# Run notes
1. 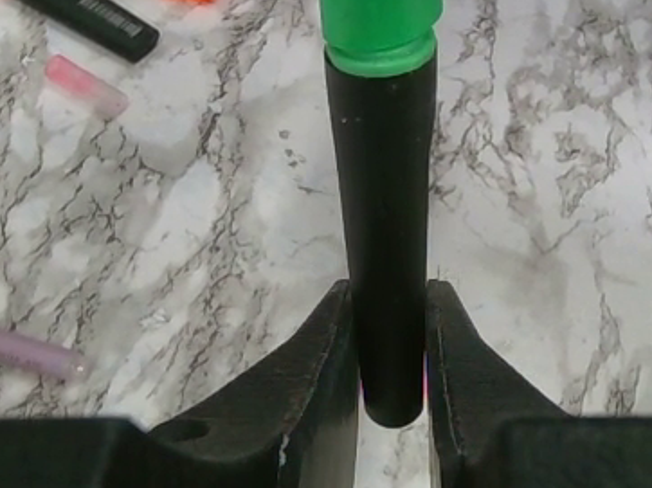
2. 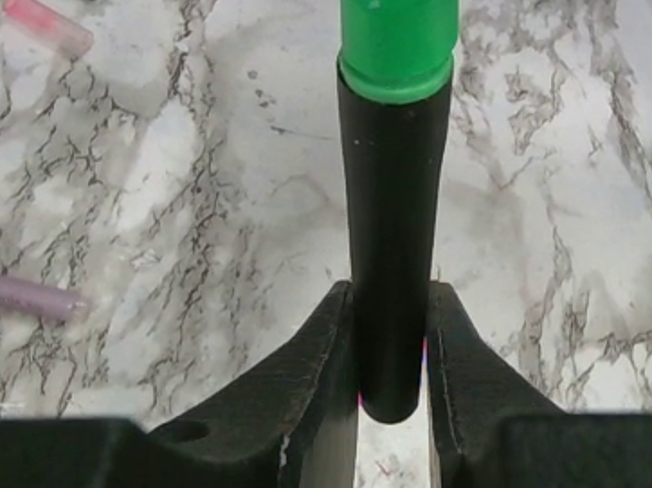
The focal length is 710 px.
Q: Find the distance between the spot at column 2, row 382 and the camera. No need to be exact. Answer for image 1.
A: roughly 0.29 m
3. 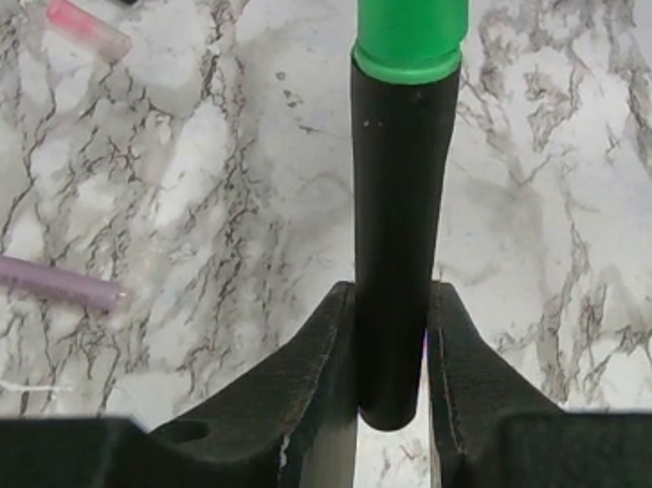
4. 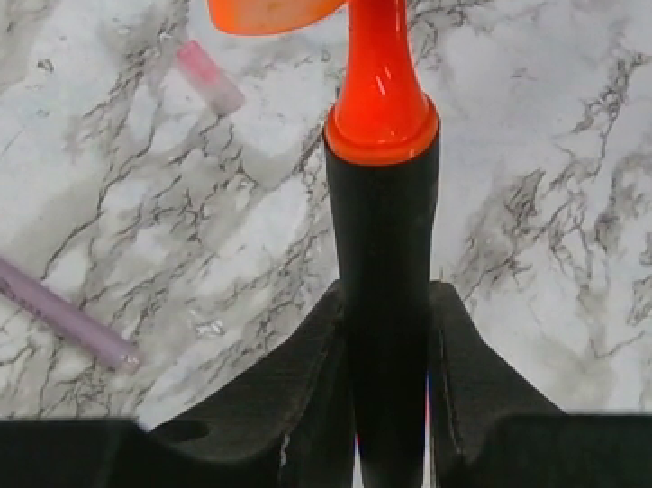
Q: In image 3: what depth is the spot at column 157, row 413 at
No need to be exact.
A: roughly 0.30 m
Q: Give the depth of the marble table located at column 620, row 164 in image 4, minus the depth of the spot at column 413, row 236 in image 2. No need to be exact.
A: 0.31 m
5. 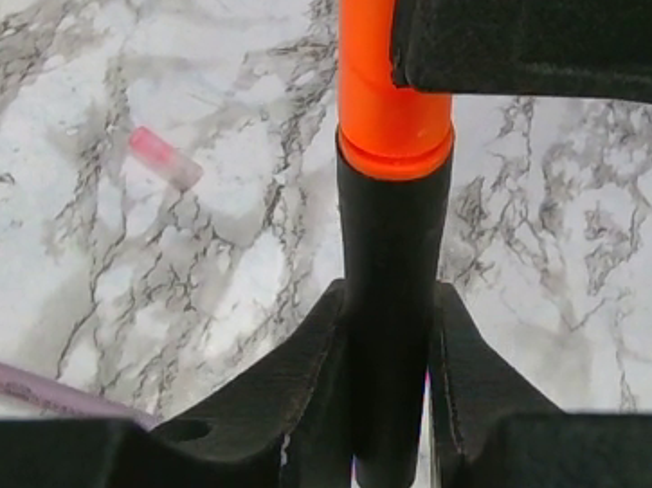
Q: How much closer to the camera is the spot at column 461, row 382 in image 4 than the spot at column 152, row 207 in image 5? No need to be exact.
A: 0.28 m
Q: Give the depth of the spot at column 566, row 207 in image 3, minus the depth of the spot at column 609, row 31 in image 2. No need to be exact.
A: -0.10 m
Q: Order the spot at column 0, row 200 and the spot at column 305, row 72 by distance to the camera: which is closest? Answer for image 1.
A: the spot at column 0, row 200
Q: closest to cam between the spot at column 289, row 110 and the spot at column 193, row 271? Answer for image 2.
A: the spot at column 193, row 271
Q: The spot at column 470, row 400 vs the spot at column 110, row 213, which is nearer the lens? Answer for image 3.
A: the spot at column 470, row 400
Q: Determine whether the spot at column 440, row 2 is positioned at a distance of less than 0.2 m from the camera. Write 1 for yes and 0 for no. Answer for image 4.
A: 0
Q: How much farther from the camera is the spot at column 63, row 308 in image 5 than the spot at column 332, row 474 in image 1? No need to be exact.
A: 0.24 m
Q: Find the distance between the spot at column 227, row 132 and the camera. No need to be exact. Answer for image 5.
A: roughly 0.41 m
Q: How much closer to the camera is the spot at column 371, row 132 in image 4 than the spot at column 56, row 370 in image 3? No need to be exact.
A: 0.20 m
